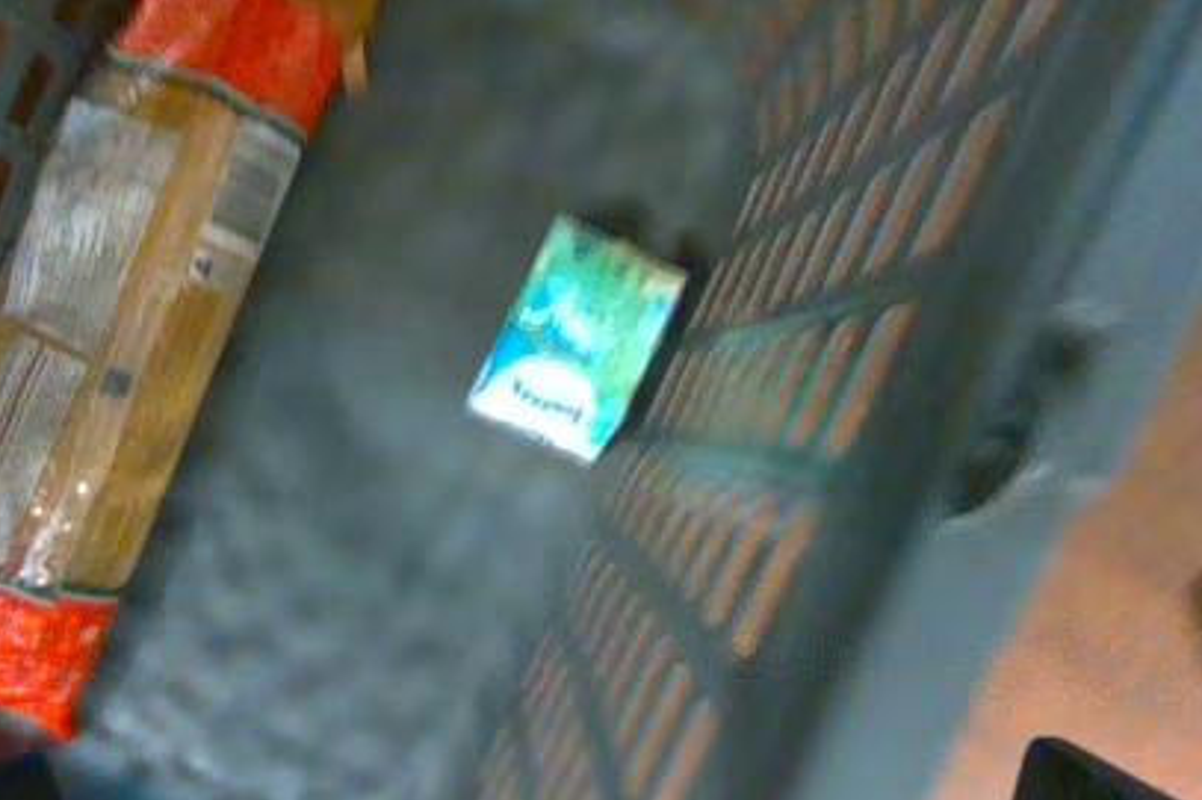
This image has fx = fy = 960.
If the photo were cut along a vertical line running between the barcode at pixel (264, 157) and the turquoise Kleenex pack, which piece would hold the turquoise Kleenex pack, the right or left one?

right

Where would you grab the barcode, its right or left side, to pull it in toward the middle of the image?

right

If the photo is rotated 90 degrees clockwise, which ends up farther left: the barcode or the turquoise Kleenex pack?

the turquoise Kleenex pack

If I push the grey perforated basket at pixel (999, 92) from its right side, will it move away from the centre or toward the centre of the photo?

toward the centre

